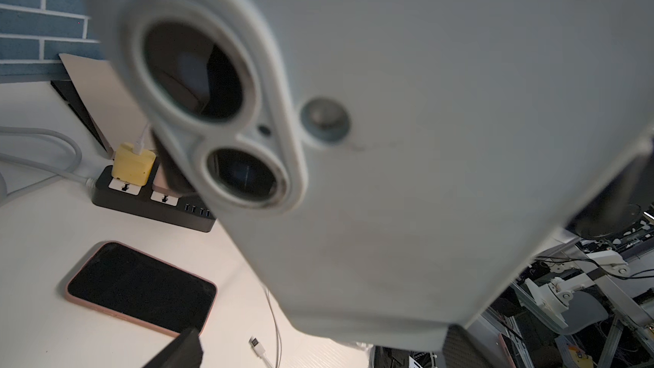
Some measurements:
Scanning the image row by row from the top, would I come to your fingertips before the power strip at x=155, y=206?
No.

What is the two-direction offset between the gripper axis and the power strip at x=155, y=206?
Left by 0.236 m, then down by 0.099 m.

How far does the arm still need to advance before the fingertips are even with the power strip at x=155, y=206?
Approximately 0.249 m.

